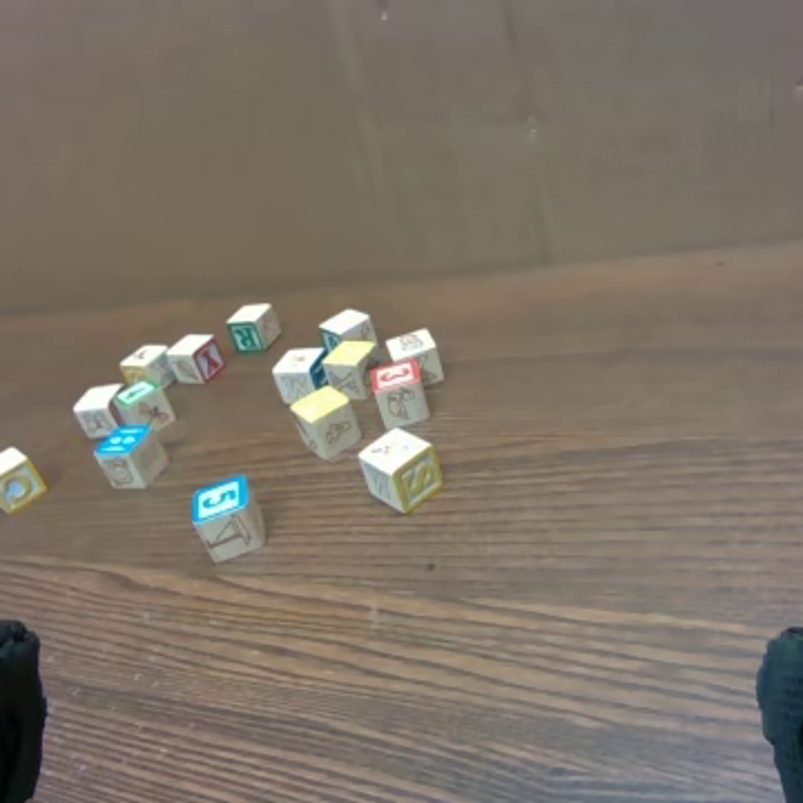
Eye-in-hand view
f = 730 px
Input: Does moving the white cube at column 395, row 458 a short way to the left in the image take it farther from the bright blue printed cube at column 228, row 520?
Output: No.
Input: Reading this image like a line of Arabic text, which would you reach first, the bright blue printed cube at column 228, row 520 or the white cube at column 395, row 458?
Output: The white cube.
